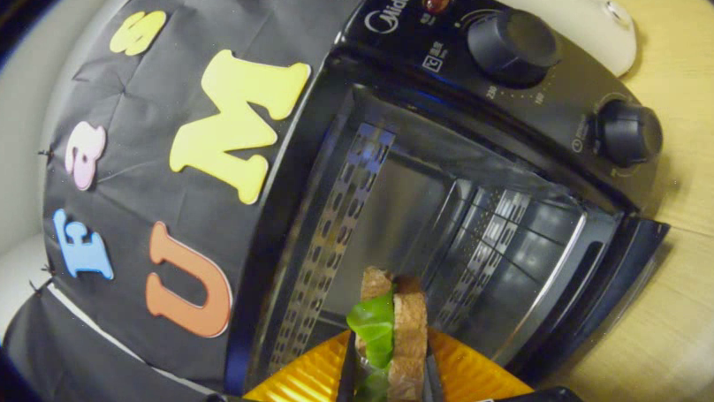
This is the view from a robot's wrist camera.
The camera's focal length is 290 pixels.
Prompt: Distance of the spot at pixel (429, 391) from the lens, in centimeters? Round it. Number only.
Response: 8

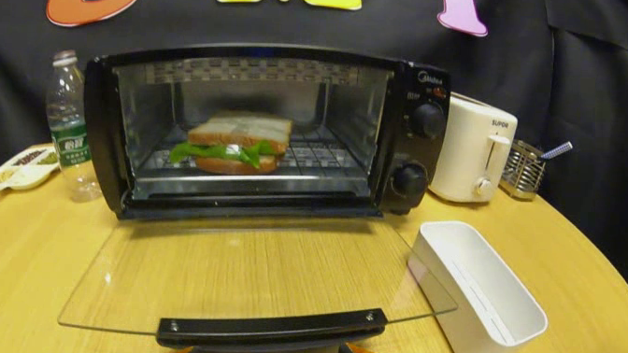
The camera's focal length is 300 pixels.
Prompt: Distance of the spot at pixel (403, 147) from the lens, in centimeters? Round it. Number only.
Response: 28

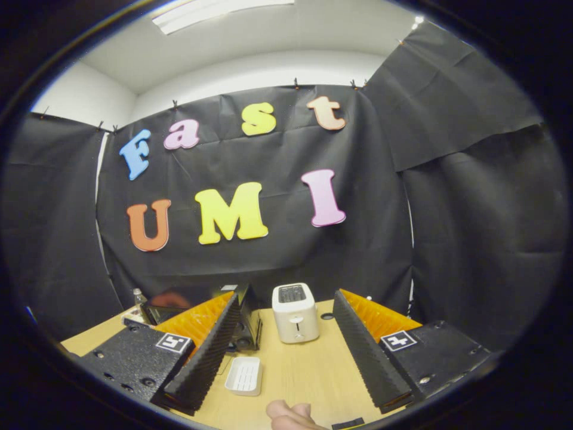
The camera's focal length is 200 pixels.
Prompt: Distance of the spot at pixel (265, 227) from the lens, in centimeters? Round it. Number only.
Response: 92

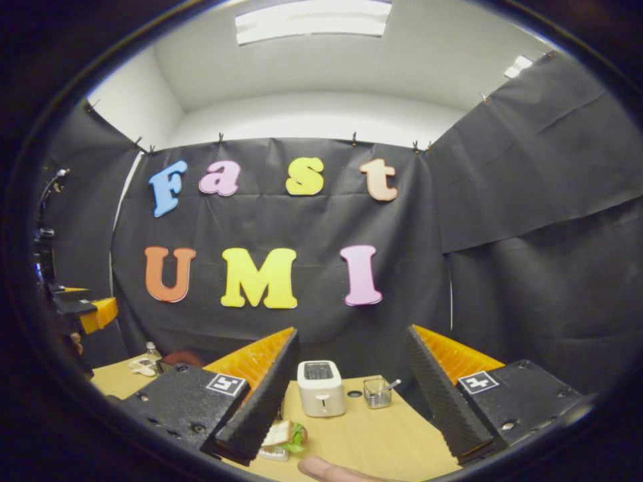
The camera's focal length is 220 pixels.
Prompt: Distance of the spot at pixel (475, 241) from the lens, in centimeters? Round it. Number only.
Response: 73

